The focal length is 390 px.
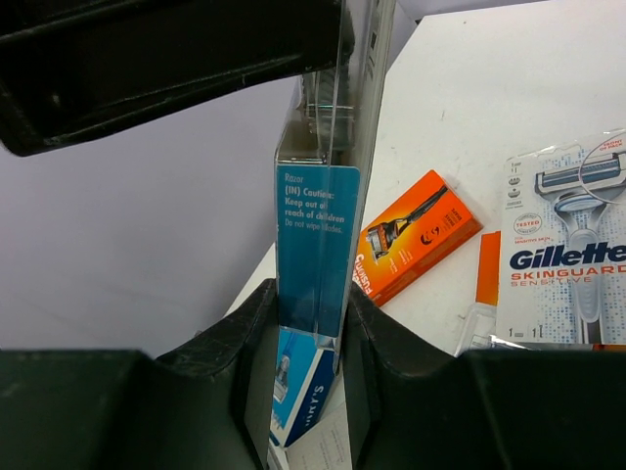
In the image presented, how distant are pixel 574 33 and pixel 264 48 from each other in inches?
20.64

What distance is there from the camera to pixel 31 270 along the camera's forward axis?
0.598 metres

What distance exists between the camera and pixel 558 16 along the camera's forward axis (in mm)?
485

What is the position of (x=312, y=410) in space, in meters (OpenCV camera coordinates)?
(0.002, 0.213, 0.462)

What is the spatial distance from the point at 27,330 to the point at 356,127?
2.419ft

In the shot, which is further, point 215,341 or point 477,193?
point 477,193

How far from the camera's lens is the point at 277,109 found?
68.2 cm

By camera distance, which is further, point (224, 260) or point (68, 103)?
point (224, 260)

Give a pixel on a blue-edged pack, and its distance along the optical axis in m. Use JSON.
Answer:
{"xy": [314, 235], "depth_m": 0.107}

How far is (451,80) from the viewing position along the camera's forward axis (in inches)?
22.64

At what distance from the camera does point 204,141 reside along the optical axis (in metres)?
0.646

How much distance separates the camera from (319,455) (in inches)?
16.15

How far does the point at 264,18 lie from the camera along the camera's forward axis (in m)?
0.092

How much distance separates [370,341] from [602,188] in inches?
13.21

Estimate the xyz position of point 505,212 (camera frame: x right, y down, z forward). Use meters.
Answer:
(0.188, -0.020, 0.371)

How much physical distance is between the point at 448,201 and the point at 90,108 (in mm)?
412

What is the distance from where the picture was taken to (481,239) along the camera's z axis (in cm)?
39.9

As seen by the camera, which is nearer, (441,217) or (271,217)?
(441,217)
